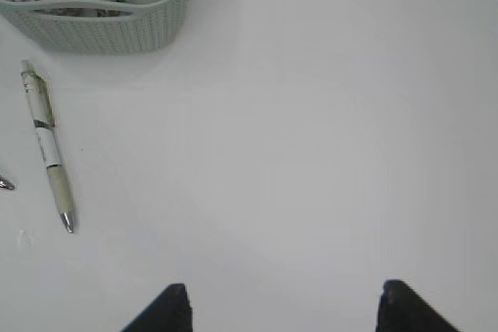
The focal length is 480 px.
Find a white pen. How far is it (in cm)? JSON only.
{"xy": [36, 91], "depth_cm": 39.5}
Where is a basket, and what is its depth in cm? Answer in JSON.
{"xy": [147, 26], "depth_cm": 36.7}
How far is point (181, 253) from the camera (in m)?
0.398
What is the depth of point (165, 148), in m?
0.413
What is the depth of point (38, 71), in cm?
40.8
